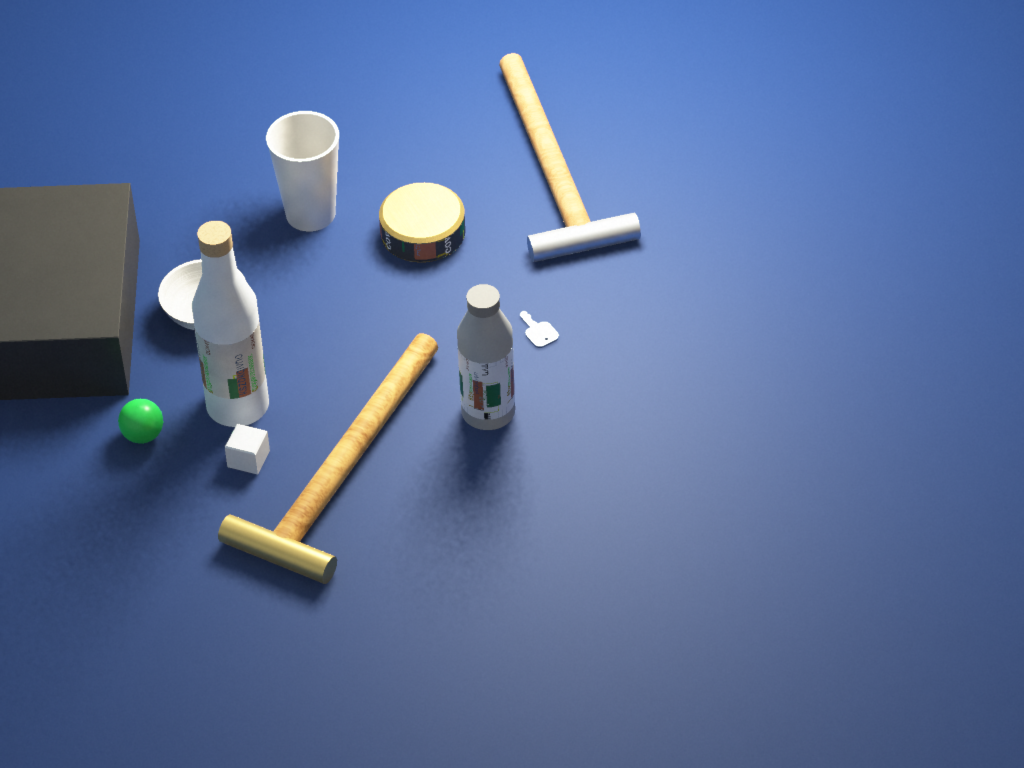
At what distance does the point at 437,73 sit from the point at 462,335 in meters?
0.498

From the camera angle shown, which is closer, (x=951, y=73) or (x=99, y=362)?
(x=99, y=362)

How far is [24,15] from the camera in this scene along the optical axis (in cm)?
334.5

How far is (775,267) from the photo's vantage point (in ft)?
10.058

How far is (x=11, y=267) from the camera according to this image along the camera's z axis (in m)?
2.977

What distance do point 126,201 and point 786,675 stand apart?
81.2cm

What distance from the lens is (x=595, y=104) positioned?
3.229 meters

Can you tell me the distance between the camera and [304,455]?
2918 millimetres

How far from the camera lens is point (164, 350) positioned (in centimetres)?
301.2

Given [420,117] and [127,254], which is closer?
[127,254]

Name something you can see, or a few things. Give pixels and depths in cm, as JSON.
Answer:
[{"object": "cup", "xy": [306, 167], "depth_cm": 303.6}, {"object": "bottle", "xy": [228, 333], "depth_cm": 284.8}]

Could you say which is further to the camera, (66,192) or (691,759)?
(66,192)

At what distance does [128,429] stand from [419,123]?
0.513 metres

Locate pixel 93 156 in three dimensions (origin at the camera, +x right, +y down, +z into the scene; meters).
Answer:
(-0.430, -0.234, 3.196)

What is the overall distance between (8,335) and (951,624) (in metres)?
0.914

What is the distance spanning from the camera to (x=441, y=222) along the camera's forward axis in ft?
10.071

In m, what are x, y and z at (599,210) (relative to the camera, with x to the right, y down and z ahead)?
(0.088, -0.174, 3.125)

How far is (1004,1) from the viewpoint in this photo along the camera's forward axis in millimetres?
3320
